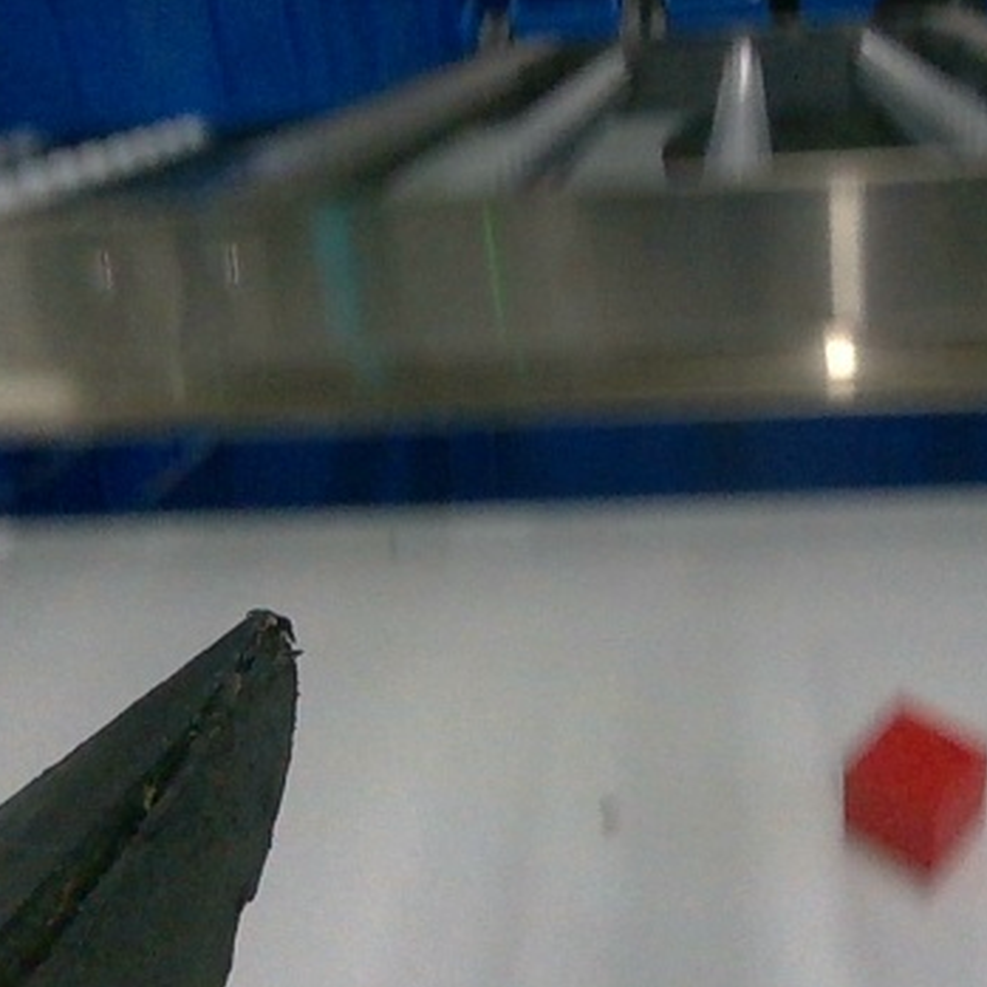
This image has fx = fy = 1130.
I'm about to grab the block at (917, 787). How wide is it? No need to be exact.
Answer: That'd be about 5 centimeters.
